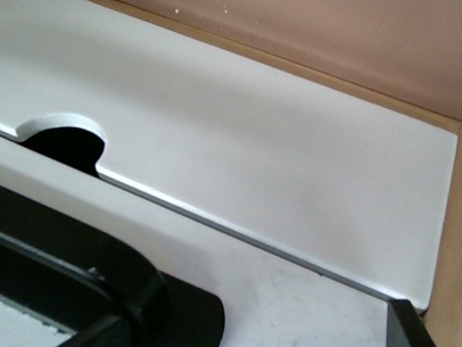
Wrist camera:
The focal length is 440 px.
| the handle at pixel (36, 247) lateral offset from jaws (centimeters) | left: 6.6 |
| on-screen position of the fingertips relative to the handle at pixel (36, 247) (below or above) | below |
